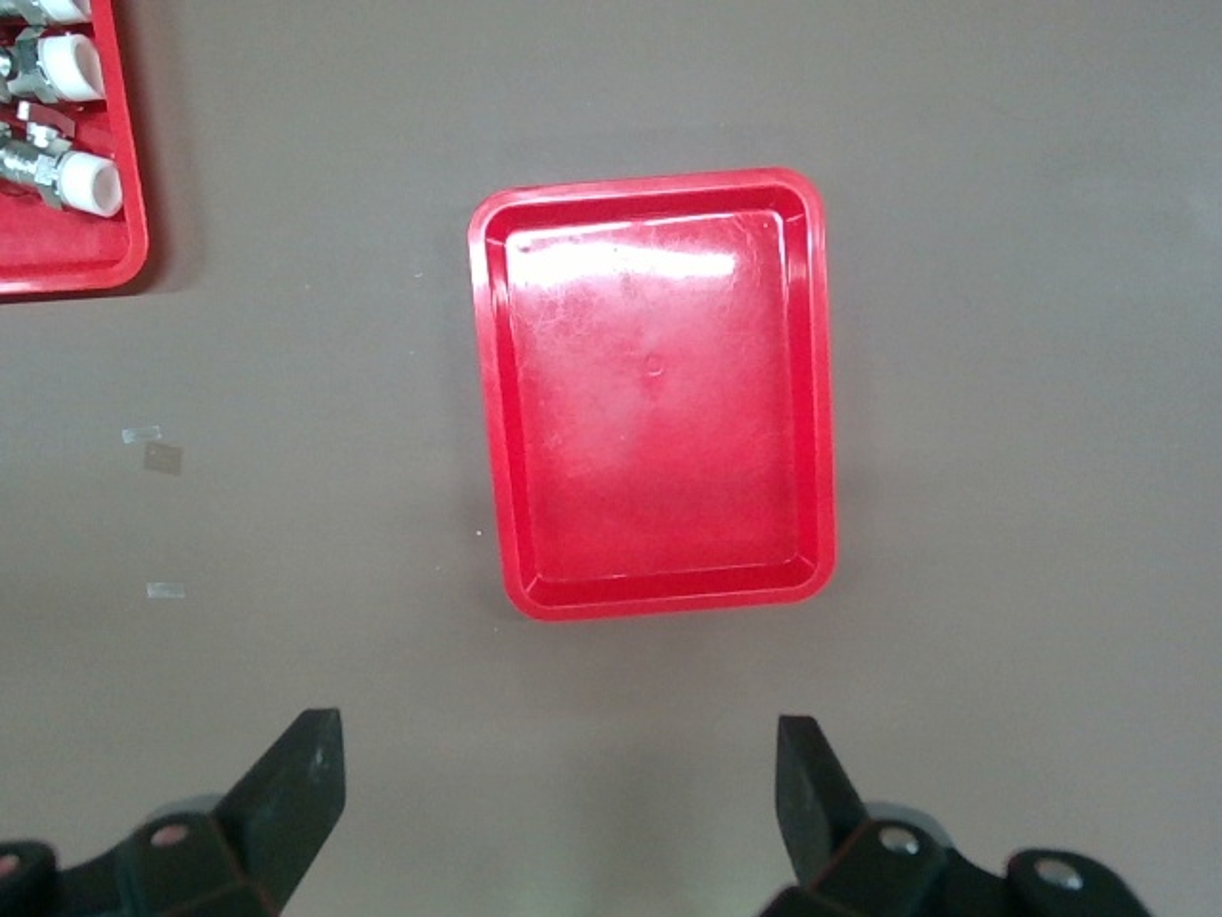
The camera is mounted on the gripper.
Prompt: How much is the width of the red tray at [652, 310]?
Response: Just about 26.1 cm.

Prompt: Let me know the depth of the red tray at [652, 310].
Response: I'd say 58.0 cm.

